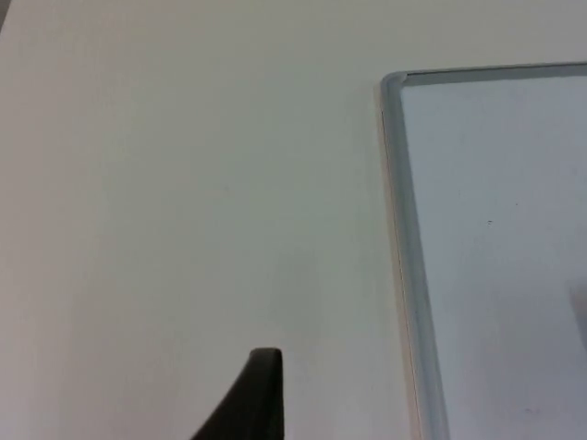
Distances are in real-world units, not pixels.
**Please compute the straight-line distance between the point at 218,166 and the point at 327,34. No need to be exact.**
That's roughly 18 cm.

**The point at 205,146 from the point at 165,365, distance? No need to be exact.**
I get 19 cm.

**Who is nearer to the camera, the point at 531,412 or the point at 218,166?**
It looks like the point at 531,412 is nearer.

**The point at 205,146 closer than 30 cm to the lens? (yes/no)**
No.

**From the camera, how far is the point at 436,111? No need to be exact.**
Maybe 49 cm.

**How much distance separates the camera from the point at 327,34? No need to be exact.**
Depth: 55 cm.

**Give an estimate of the distance between the point at 531,412 and the point at 63,258. No need to be exact.**
It comes to 34 cm.

